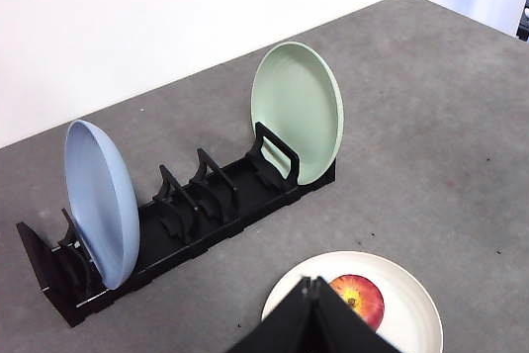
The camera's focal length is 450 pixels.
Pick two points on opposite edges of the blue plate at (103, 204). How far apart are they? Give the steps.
True size ≈ 18.3 cm
Opposite edges: (79, 119), (125, 279)
Size in pixels = sqrt((125 - 79)^2 + (279 - 119)^2) = 166 px
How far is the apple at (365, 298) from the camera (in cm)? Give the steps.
True size ≈ 6.8 cm
Opposite edges: (342, 275), (382, 315)
Size in pixels = sqrt((382 - 342)^2 + (315 - 275)^2) = 57 px
Distance from the camera = focal length * true size / size in pixels = 450 * 6.8 / 57 = 53.7 cm
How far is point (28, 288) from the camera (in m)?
0.568
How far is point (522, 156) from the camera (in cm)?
72.0
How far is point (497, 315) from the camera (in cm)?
53.3
